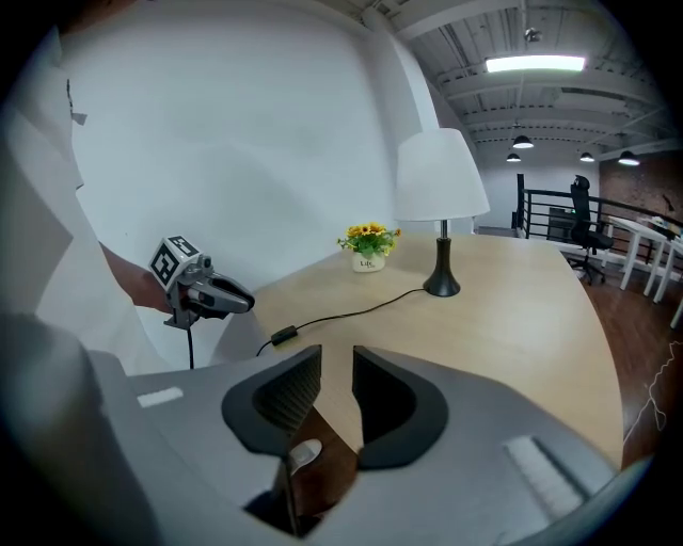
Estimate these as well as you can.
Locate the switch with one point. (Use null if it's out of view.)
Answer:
(284, 336)
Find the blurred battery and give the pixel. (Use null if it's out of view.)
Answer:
null
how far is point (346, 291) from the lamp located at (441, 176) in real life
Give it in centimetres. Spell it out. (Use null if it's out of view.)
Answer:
Thirty-eight centimetres.
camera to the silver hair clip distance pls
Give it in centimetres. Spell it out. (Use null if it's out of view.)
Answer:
null
